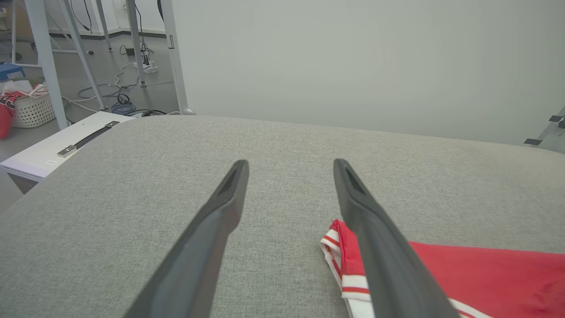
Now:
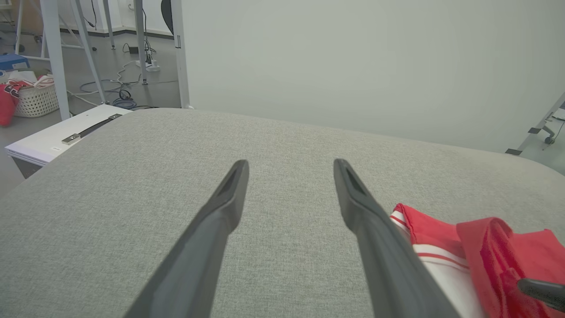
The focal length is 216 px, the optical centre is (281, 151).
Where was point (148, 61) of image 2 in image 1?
[146, 62]
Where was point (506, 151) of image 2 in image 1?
[525, 141]
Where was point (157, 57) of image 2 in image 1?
[155, 58]
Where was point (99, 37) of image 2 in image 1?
[95, 40]
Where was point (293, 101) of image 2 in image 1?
[296, 99]
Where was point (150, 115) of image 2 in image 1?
[143, 126]
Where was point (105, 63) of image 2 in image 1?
[102, 67]
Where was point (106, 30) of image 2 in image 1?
[102, 32]
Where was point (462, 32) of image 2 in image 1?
[479, 15]
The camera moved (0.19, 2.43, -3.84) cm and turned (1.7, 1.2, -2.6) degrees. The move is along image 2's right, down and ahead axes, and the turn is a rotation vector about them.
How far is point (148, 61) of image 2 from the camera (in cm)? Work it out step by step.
Same point in image 1: (146, 62)
Lens distortion: small
With the camera's turn undone = (146, 62) rotated by (-1.7, -1.2, 2.6) degrees = (145, 62)
Disparity in x = 145 − 148 = -3 px, too small to triangulate
Depth by eye ≈ 170.2 cm
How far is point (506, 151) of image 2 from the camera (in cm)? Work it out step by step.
Same point in image 1: (525, 141)
Lens distortion: too large to triangulate
Depth by eye ≈ 74.5 cm
